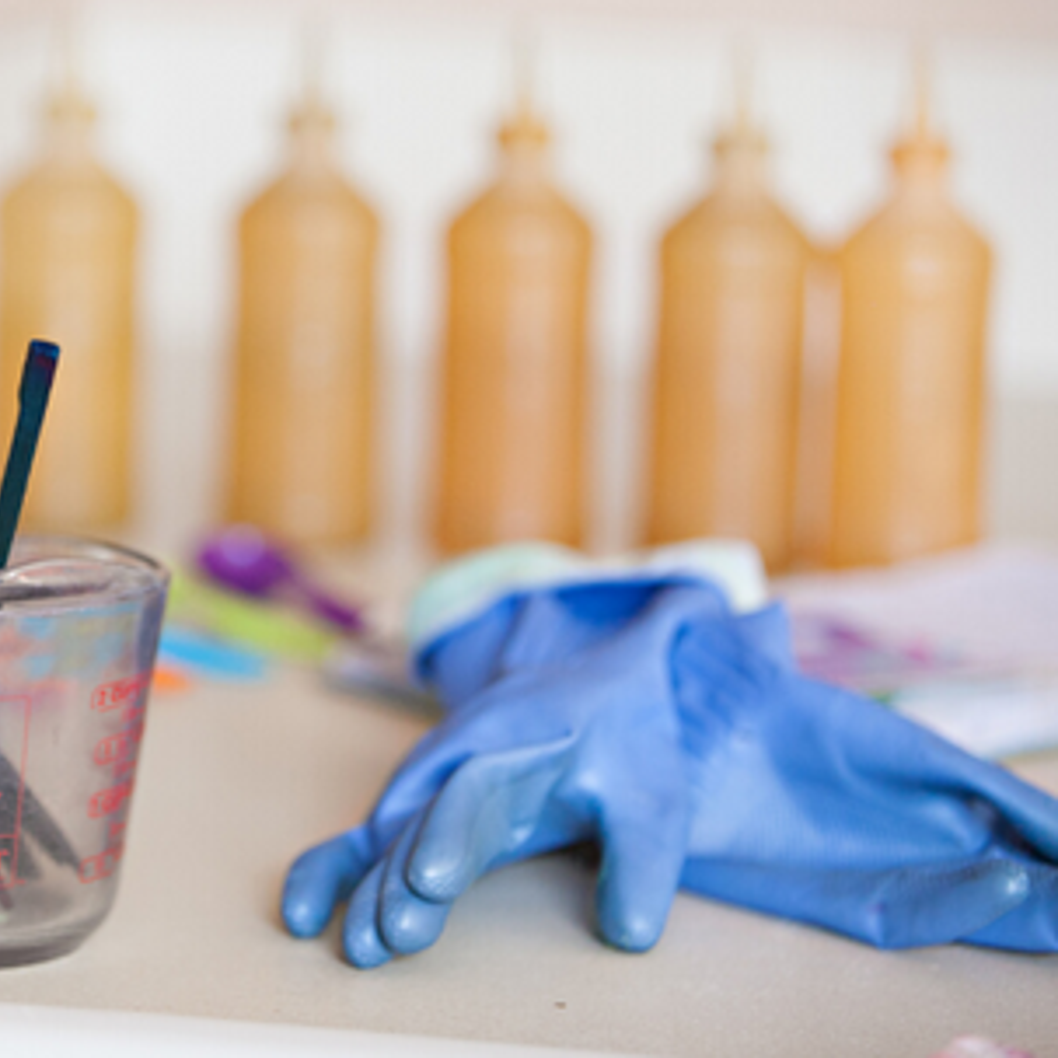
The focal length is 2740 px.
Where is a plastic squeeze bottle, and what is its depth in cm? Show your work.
Pixel: (909, 364)
Edges: (895, 560), (920, 68)
Span in the image = sqrt((920 - 895)^2 + (560 - 68)^2) = 493 px
Physical span: about 18.7 cm
Distance from the camera = focal length * physical span / span in the image = 2740 * 18.7 / 493 = 103.9 cm
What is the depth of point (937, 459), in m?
1.042
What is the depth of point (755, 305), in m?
1.053
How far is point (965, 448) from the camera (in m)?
1.047
